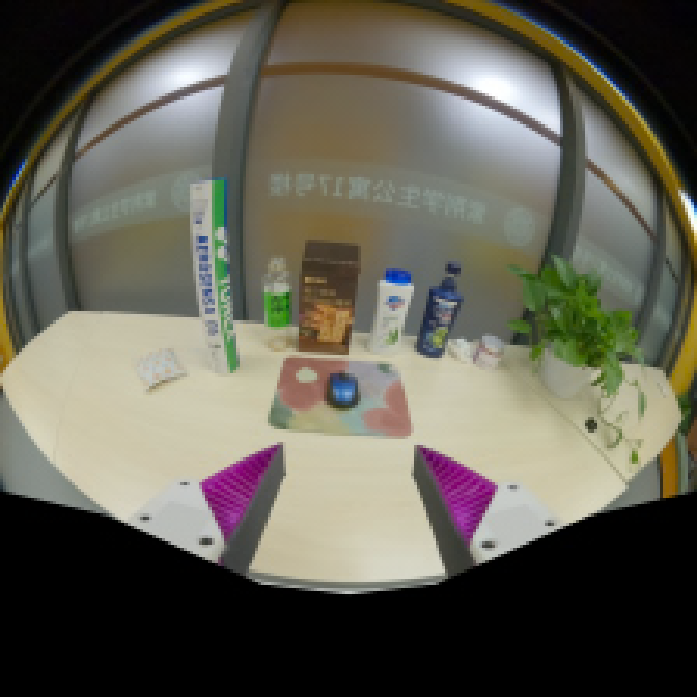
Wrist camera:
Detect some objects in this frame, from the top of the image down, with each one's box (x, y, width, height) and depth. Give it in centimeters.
1. brown box: [299, 240, 62, 115]; 52.9 cm
2. clear green-label bottle: [264, 258, 28, 94]; 54.2 cm
3. dark blue bottle: [417, 261, 47, 97]; 58.2 cm
4. white bottle blue cap: [386, 268, 25, 18]; 55.3 cm
5. small white jar: [473, 336, 31, 34]; 62.4 cm
6. white tissue packet: [448, 339, 28, 25]; 66.7 cm
7. white tissue packet: [137, 348, 50, 41]; 47.8 cm
8. floral mouse pad: [268, 358, 143, 78]; 48.8 cm
9. blue computer mouse: [327, 373, 34, 35]; 49.2 cm

